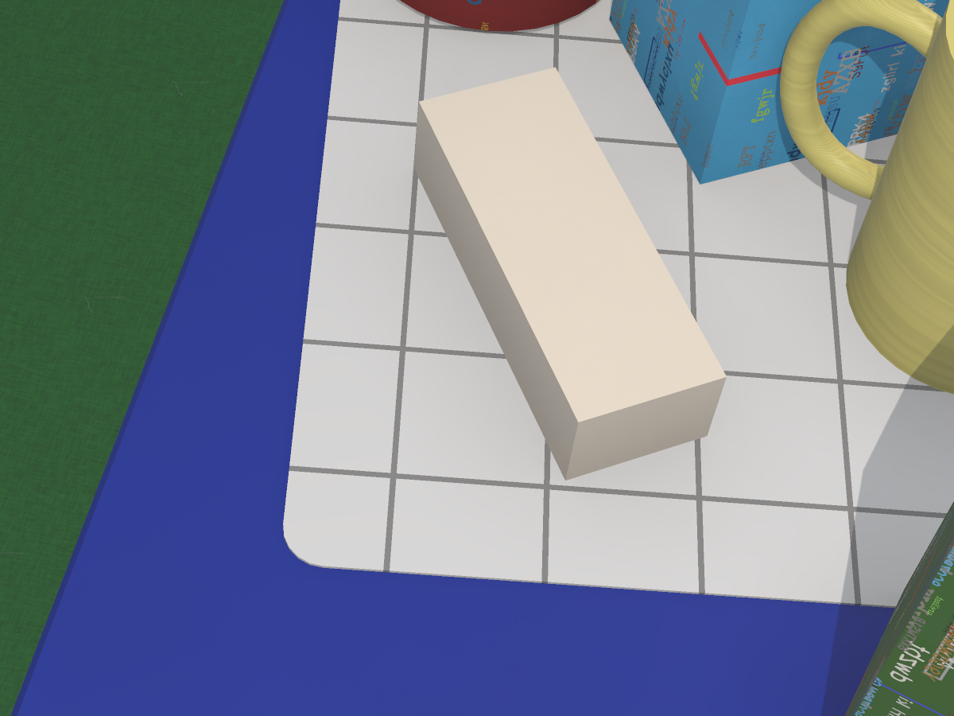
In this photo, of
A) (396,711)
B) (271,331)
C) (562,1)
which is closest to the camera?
(396,711)

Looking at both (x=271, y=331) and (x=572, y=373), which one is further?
(x=271, y=331)

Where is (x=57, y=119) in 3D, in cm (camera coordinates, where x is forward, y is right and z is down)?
(154.6, -33.7, -19.1)

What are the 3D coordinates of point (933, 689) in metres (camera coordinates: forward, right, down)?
(0.396, 0.094, 0.068)

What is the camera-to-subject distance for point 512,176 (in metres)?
0.520

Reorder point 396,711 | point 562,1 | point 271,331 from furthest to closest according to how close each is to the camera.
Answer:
point 562,1 → point 271,331 → point 396,711

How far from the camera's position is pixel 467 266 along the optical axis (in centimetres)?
53.2

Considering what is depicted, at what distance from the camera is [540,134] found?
0.529 m

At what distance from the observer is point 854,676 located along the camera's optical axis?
0.477 m

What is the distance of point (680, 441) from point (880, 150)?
0.410 ft

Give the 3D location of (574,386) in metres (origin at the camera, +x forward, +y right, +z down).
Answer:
(0.483, 0.024, 0.007)

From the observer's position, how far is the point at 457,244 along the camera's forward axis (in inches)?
21.06

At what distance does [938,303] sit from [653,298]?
7.4 centimetres

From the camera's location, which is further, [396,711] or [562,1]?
[562,1]

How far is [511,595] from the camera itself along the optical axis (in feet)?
1.581

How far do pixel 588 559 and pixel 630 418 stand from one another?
0.122 ft

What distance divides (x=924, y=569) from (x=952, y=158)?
0.343ft

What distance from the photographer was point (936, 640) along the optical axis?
15.03 inches

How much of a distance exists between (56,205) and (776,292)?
3.432ft

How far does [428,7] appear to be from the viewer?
57.9 centimetres

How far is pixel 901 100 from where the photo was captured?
0.562 meters

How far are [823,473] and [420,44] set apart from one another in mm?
182

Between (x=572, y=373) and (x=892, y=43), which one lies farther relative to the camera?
(x=892, y=43)
